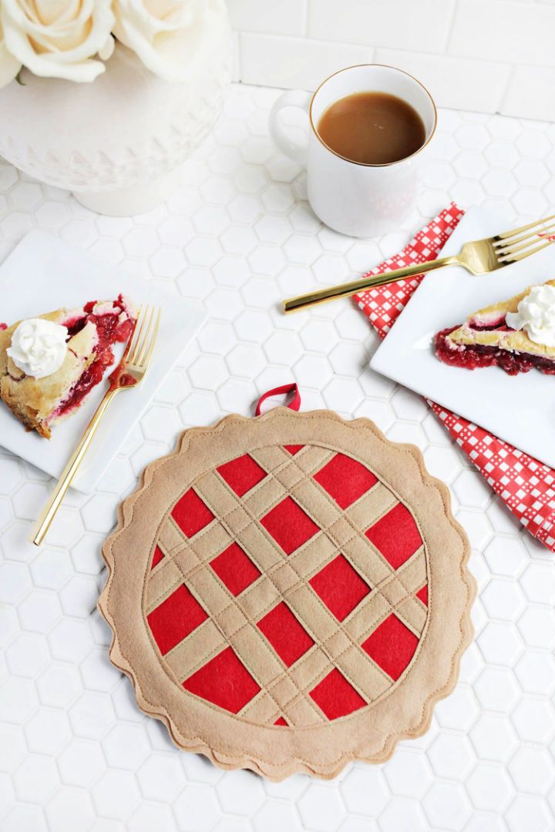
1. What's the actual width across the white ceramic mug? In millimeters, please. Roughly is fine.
95 millimeters, roughly.
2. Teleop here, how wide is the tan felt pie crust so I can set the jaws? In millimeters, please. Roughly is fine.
I'd say 227 millimeters.
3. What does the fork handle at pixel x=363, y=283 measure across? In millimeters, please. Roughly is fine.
Roughly 9 millimeters.
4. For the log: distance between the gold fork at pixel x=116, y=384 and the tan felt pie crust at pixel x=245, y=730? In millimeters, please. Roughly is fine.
Straight line: 231 millimeters.
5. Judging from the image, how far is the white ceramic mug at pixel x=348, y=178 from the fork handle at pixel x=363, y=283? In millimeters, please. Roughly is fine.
~73 millimeters
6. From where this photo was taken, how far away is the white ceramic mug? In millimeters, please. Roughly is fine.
725 millimeters or so.
